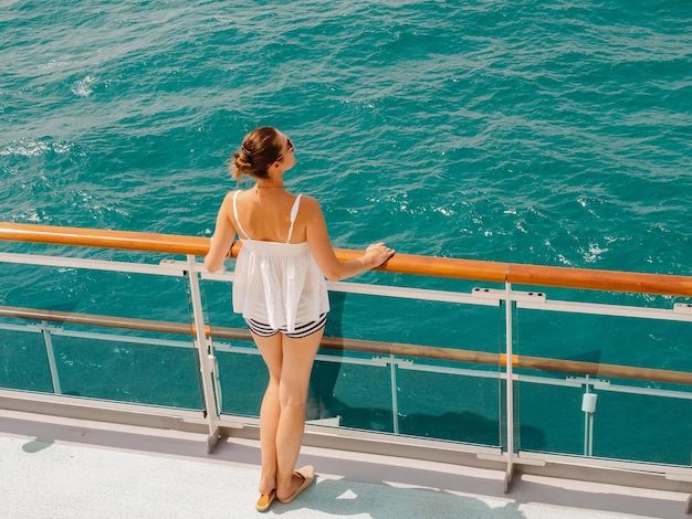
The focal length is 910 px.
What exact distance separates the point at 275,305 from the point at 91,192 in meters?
19.4

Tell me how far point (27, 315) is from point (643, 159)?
1829cm

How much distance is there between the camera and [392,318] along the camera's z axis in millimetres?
4074

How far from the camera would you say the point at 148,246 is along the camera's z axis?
401 cm

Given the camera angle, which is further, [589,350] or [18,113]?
[18,113]

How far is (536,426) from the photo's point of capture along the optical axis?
4074 mm

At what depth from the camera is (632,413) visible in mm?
3842

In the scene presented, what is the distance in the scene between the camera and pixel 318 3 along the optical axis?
3066 centimetres

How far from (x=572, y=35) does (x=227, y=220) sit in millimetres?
25034

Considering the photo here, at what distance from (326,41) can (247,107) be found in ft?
14.5

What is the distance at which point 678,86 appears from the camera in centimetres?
2361

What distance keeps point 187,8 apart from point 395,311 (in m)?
29.5

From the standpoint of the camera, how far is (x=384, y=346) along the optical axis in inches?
159

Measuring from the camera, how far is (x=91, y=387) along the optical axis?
4.59 meters

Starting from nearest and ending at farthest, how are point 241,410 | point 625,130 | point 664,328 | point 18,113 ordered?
point 664,328, point 241,410, point 625,130, point 18,113

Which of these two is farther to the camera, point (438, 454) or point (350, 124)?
point (350, 124)

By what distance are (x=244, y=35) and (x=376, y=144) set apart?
8.80 m

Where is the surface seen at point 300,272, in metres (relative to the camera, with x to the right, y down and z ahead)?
(-0.18, 0.05, 3.64)

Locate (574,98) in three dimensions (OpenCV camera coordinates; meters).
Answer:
(5.89, -4.15, 23.45)

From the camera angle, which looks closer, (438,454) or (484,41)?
(438,454)

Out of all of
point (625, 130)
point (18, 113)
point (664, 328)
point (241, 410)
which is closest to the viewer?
point (664, 328)

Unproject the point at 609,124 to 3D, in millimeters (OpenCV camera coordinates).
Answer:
(6433, -3304, 22188)

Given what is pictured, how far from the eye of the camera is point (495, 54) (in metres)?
25.8
